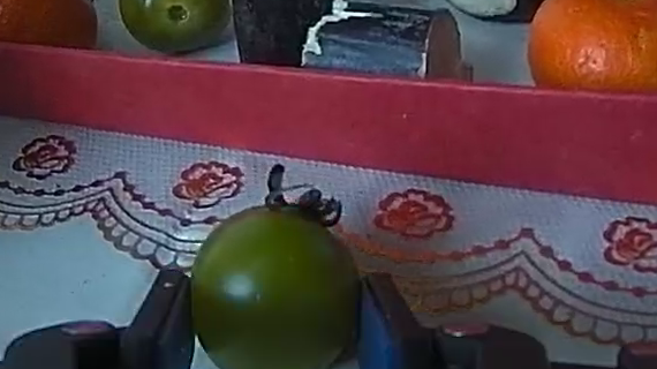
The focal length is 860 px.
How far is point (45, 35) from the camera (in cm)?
23.6
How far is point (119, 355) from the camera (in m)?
0.098
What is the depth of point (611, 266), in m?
0.171
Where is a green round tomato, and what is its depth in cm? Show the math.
Position in the image: (274, 300)
Endpoints: (213, 361), (336, 234)
Span in pixels = √((336 - 213)² + (361 - 234)²) = 177 px
Physical span ≈ 2.9 cm
Distance from the camera = focal length · physical span / span in pixels = 860 · 2.9 / 177 = 14.1 cm
